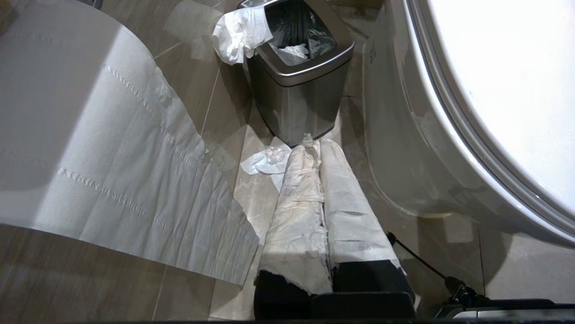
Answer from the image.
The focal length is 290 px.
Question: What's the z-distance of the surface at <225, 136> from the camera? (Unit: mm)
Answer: Its depth is about 645mm.

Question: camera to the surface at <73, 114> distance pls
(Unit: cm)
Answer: The camera is 12.8cm from the surface at <73, 114>.

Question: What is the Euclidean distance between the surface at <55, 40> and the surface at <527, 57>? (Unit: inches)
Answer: The distance is about 16.9in.

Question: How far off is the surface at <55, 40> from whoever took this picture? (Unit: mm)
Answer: 130mm, roughly.

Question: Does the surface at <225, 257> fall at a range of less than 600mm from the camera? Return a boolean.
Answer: true

